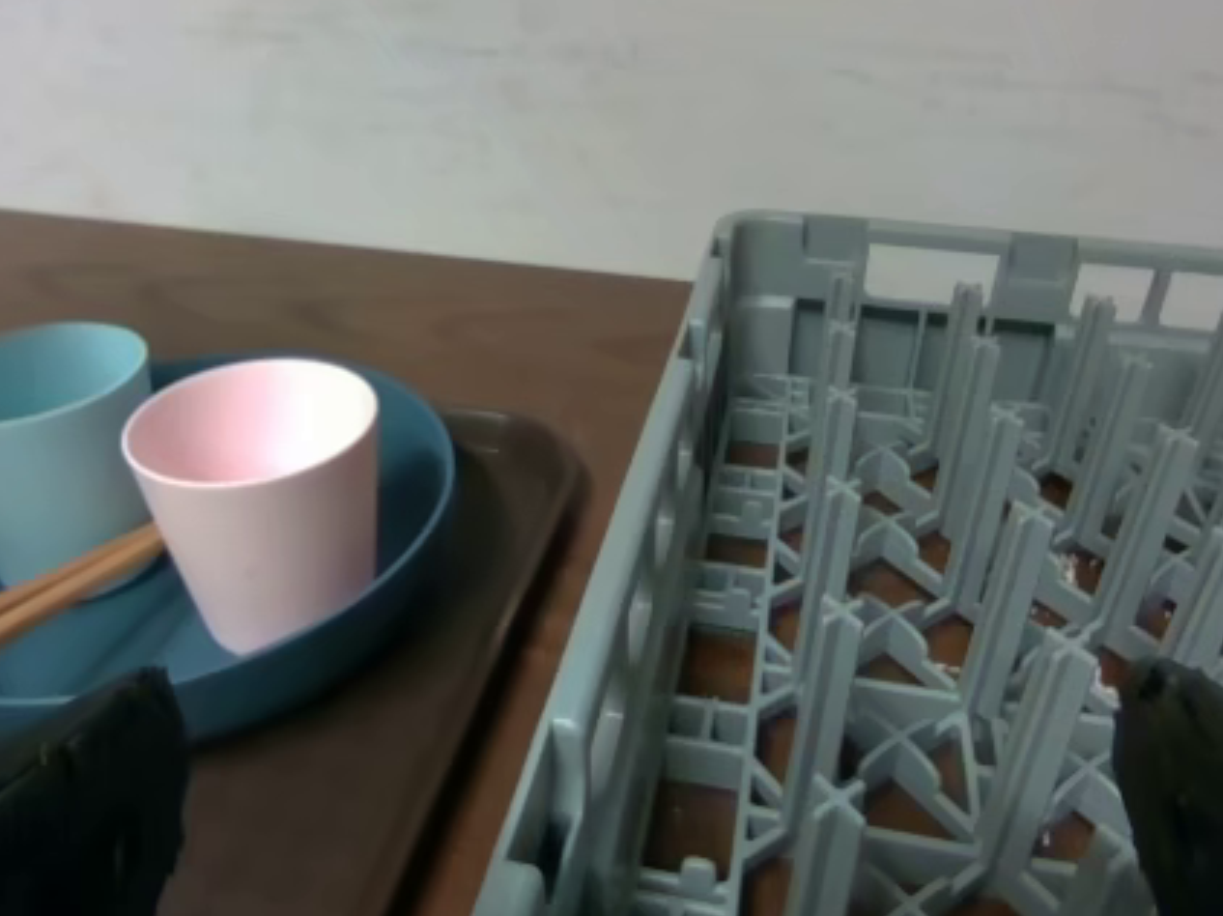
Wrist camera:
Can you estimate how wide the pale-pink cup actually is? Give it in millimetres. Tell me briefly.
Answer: For the pale-pink cup, the width is 68 millimeters.
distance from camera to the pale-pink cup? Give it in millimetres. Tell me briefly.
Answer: Relative to the camera, the pale-pink cup sits at a depth of 324 millimeters.
